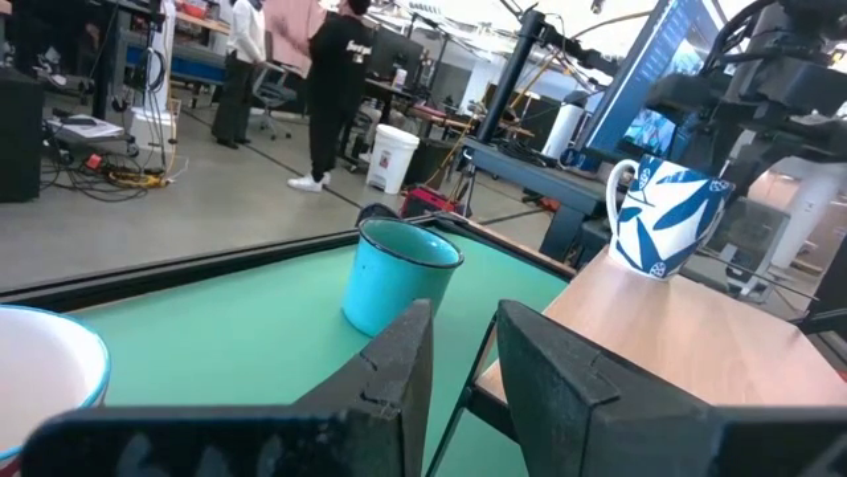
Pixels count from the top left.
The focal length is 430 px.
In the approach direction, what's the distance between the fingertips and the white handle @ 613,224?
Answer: approx. 31.9 centimetres
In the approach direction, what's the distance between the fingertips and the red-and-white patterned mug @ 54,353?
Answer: approx. 6.8 centimetres
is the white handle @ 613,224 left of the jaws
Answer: no
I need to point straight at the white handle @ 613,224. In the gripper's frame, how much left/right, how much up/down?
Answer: 17.8 centimetres to the right / 7.6 centimetres down
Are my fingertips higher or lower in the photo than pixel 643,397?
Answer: higher
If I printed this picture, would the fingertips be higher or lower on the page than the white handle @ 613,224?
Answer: lower
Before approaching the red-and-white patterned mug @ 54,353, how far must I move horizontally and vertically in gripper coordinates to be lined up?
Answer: 18.1 centimetres to the left / 5.9 centimetres down
